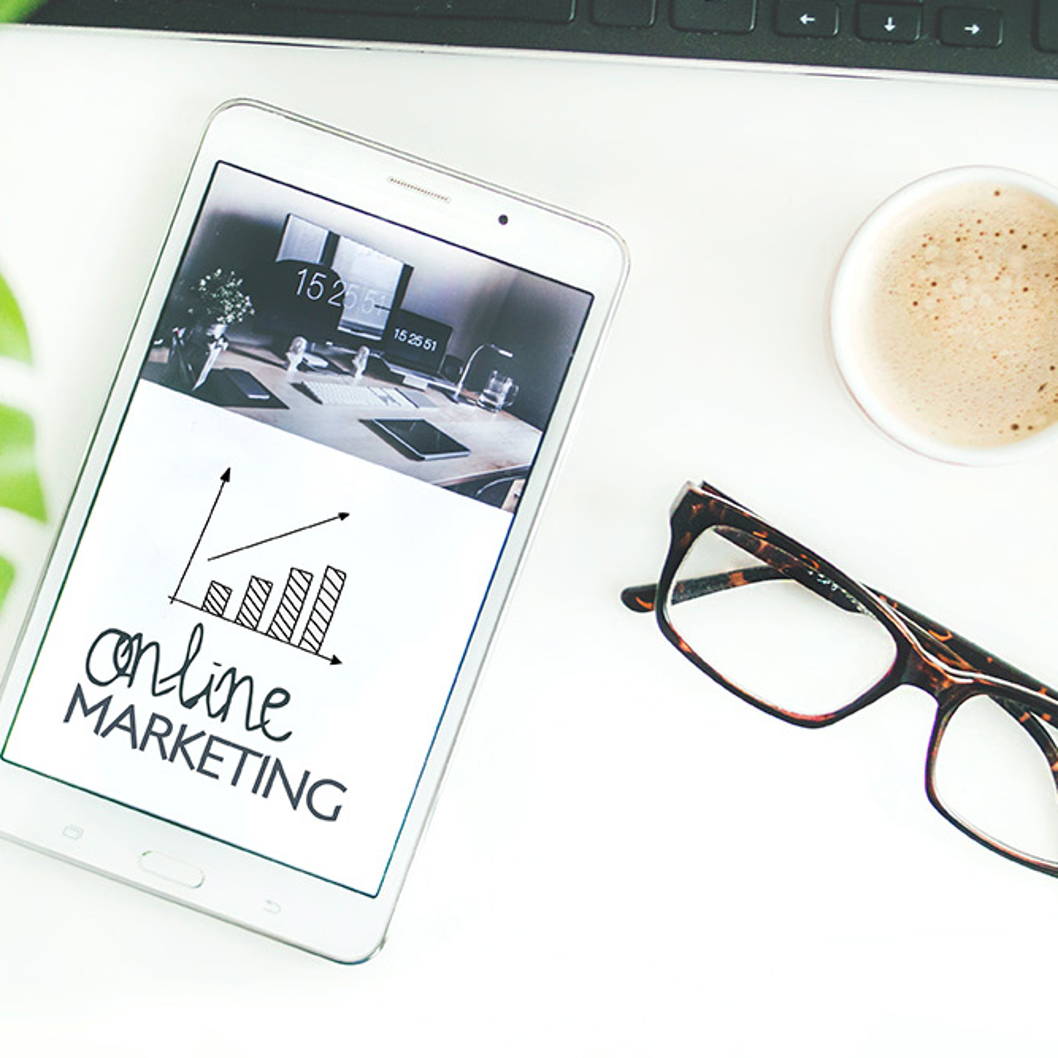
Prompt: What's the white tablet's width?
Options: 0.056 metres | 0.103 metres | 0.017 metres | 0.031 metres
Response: 0.103 metres

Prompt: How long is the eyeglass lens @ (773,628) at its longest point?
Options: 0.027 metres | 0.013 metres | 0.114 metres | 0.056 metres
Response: 0.056 metres

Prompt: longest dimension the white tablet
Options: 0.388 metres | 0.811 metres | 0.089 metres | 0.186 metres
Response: 0.186 metres

